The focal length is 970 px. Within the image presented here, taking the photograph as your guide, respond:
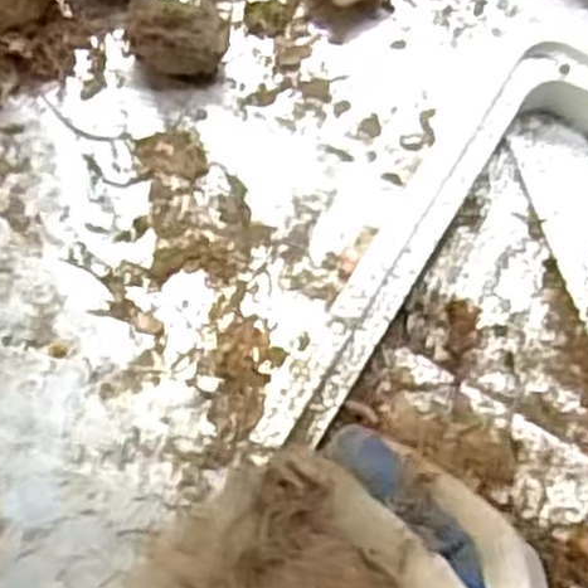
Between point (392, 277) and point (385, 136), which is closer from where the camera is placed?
point (392, 277)

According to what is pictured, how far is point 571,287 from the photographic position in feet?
1.556

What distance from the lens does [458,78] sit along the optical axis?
20.46 inches

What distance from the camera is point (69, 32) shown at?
0.512 m

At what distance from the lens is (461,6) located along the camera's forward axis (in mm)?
528

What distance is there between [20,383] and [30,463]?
0.038m

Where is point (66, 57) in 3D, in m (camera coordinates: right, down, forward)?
(-0.121, -0.125, 0.506)

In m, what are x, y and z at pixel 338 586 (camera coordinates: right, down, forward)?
(0.011, 0.072, 0.245)

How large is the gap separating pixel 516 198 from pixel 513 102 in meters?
0.050

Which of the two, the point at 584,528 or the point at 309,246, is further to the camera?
the point at 309,246

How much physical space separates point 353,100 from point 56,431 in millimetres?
227

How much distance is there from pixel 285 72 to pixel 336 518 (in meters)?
0.304

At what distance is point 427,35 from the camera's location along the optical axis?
0.524m

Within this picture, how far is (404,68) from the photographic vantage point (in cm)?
52.0

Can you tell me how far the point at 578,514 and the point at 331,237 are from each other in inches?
6.82

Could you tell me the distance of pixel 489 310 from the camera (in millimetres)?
470

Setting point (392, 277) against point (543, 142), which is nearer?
point (392, 277)

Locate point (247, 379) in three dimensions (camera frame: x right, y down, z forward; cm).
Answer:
(-2.2, 4.1, 46.9)

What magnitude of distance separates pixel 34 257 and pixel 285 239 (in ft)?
0.411

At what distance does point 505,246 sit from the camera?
47.9 centimetres

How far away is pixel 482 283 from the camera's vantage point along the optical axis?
0.473 metres
